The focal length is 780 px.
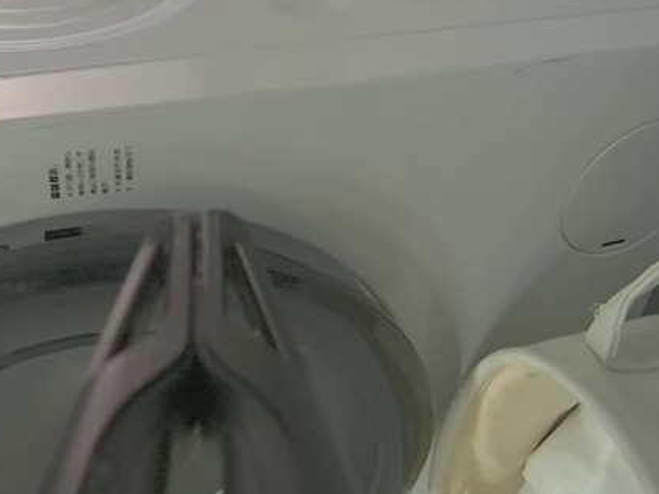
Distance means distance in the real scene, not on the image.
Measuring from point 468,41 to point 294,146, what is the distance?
0.128m

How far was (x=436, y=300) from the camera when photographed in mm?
590

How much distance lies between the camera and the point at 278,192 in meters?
0.472

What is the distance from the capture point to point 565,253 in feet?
1.988

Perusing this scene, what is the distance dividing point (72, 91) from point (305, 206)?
0.537ft

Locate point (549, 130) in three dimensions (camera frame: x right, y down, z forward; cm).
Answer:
(14.0, -7.6, 52.2)

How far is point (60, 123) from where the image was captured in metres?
0.388

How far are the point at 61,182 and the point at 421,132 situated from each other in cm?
21.8

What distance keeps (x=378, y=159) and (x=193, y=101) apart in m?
0.129

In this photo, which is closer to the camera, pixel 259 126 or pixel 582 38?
pixel 259 126

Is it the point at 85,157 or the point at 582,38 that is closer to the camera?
the point at 85,157

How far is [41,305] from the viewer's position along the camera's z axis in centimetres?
42.6

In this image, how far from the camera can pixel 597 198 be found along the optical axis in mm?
580

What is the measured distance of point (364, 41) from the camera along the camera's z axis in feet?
1.537

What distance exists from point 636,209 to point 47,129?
16.80 inches

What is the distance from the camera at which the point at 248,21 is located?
0.473 metres

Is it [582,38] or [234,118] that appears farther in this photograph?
[582,38]

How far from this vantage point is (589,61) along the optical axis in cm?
49.6

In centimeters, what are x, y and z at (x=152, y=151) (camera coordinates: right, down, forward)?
(-9.9, -5.2, 42.2)

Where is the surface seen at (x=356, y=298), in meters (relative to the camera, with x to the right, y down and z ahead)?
(0.015, 0.031, 0.495)

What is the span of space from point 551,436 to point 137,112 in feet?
1.474
